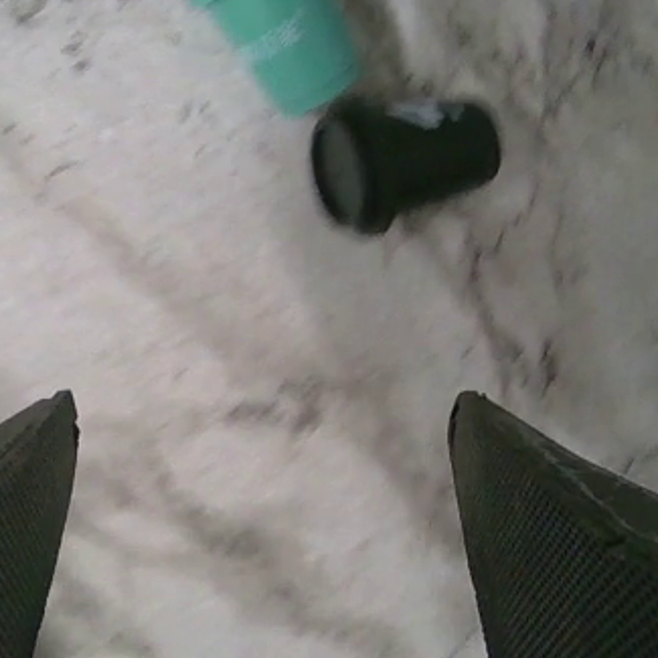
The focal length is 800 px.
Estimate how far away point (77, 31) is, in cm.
20.9
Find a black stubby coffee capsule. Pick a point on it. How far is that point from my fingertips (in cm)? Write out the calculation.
Where the fingertips would meet: pixel (245, 423), depth ≈ 14.9 cm
Black stubby coffee capsule: pixel (385, 160), depth ≈ 19.2 cm
Forward = object depth − fingertip depth = 19.2 − 14.9 = 4.3 cm
Right of the fingertips ≈ 3.2 cm
Down from the fingertips ≈ -5.8 cm
Distance = √(forward² + right² + down²) = √(4.3² + 3.2² + (-5.8)²) = 7.9 cm
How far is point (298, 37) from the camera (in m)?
0.189
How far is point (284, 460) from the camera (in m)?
0.238
